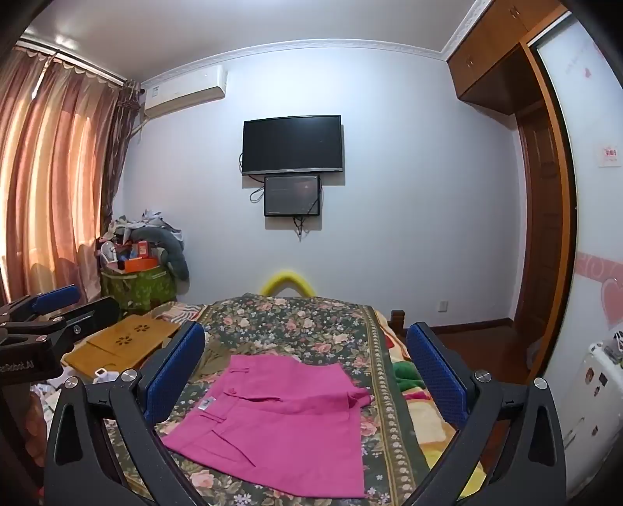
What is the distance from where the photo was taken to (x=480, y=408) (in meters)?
0.048

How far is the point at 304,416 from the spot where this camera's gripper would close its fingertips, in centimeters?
39.7

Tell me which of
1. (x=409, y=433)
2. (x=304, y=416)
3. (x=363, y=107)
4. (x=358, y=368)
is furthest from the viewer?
(x=363, y=107)

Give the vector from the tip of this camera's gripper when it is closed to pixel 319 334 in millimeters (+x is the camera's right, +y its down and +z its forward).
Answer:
(51, 233, 696)

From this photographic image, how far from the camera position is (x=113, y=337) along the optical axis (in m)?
0.747

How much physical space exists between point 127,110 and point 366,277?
272.7cm

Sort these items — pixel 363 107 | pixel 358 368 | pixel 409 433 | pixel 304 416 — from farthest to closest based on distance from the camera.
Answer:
pixel 363 107 → pixel 358 368 → pixel 304 416 → pixel 409 433

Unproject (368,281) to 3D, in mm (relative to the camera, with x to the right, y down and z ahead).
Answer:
(473, 174, 1753)

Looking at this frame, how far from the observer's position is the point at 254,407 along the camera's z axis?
42.3cm

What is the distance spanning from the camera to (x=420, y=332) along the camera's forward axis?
0.099 meters

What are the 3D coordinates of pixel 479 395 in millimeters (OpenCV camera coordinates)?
(57, 45, 53)

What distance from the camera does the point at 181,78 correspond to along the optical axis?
1.460m

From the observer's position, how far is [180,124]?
168.2 cm

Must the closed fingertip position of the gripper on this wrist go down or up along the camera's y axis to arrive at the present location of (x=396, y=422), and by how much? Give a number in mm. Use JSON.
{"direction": "down", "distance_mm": 274}

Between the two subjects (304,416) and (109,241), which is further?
(109,241)

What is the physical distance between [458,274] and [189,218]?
7.397ft

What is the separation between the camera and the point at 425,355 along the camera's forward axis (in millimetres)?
91

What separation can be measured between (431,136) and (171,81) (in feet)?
7.523

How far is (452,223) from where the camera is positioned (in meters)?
1.616

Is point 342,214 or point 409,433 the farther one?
point 342,214

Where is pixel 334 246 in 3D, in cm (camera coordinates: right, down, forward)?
(21.3, -8.5, 173.4)

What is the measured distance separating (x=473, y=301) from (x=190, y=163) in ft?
8.801

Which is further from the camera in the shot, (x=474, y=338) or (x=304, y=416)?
(x=474, y=338)

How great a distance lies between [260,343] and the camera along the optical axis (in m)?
0.845

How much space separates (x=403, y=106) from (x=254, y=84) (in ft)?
3.977

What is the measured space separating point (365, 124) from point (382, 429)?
71.56 inches

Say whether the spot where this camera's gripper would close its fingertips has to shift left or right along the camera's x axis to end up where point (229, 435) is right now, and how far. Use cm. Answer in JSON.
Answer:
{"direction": "left", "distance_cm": 12.3}
